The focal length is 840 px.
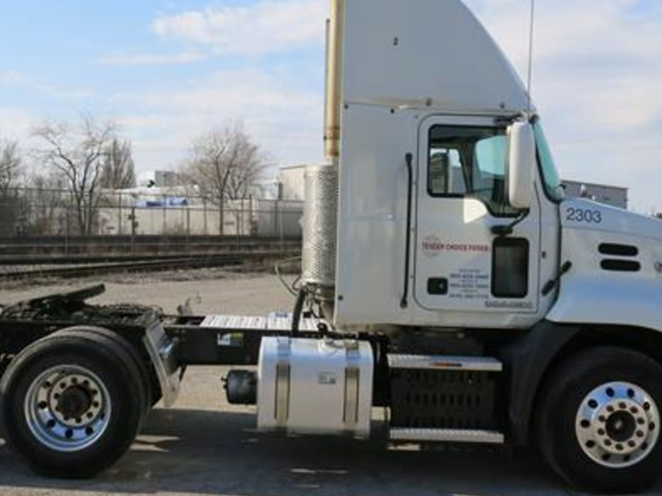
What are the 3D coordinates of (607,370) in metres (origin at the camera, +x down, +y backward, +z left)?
(0.87, -6.19, -1.96)

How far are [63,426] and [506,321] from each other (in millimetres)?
3393

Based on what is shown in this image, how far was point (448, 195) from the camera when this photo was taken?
21.1ft

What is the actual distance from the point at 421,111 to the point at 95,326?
9.82ft

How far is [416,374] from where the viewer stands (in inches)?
253

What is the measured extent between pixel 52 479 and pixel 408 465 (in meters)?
2.75

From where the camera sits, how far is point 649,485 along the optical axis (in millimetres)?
6263

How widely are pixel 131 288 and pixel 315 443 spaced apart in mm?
15234

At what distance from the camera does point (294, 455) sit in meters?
6.93

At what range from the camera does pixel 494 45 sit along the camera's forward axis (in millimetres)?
6488

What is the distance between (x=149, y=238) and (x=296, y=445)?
36.9 meters

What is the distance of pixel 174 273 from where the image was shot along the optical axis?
1074 inches

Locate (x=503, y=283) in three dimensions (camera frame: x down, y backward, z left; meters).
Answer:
(0.27, -6.48, -1.30)

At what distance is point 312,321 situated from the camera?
7.20m

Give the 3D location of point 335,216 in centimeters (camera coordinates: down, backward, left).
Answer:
(-25, -665, -3)

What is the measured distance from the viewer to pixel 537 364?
621 cm

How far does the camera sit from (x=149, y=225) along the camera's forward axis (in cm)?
5561

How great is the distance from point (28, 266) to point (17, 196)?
42.7 ft
